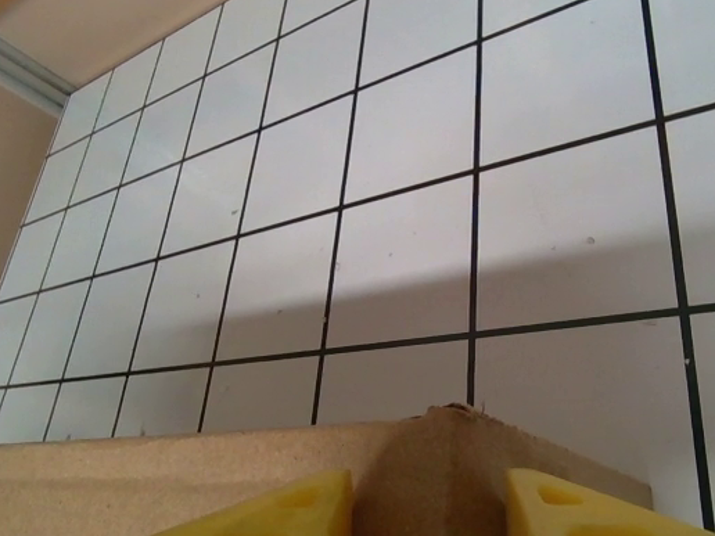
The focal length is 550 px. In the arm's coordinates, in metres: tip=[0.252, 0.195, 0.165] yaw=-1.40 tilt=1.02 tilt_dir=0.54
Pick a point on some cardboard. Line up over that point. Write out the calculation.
Cardboard: at (54, 503)
Spot straight below the gripper: (428, 502)
Offset right in the picture ≈ -0.113 m
Offset up in the picture ≈ 0.006 m
Picture right, in the arm's axes = (cos(yaw), sin(yaw)) = (cos(-1.40), sin(-1.40)) = (0.170, -0.985)
Picture up, in the arm's axes = (-sin(yaw), cos(yaw)) = (0.985, 0.170)
Move = offset right × picture right + offset up × picture up = -0.113 × (0.170, -0.985) + 0.006 × (0.985, 0.170) = (-0.013, 0.112) m
Target = tip + move = (0.252, 0.195) + (-0.013, 0.112) = (0.239, 0.307) m
Length of the move = √((-0.013)² + 0.112²) = 0.113 m
Lined up before the move (within 0.02 m)? 0.113 ≥ 0.02, so no
